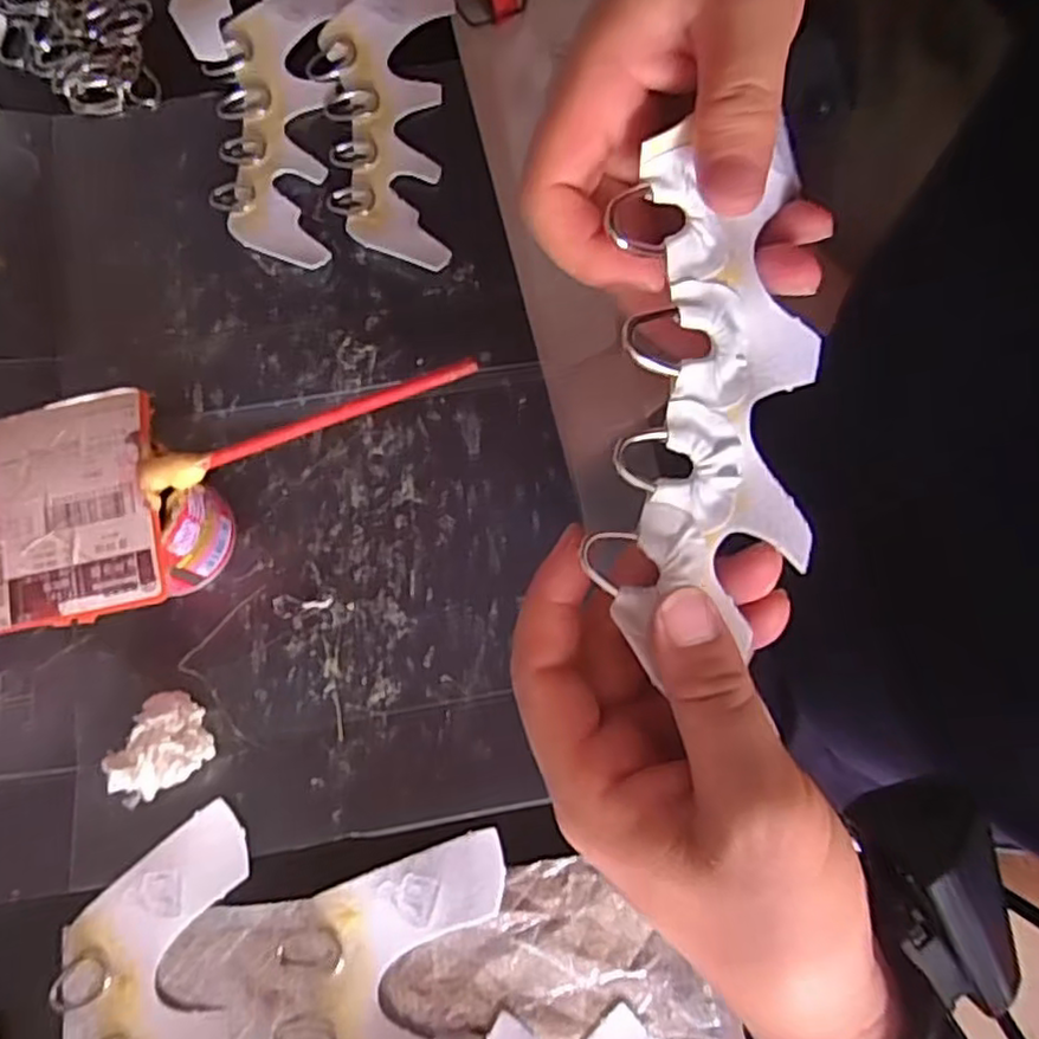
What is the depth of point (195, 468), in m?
0.318
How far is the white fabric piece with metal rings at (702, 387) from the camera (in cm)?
21.6
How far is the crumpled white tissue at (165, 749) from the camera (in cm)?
36.6
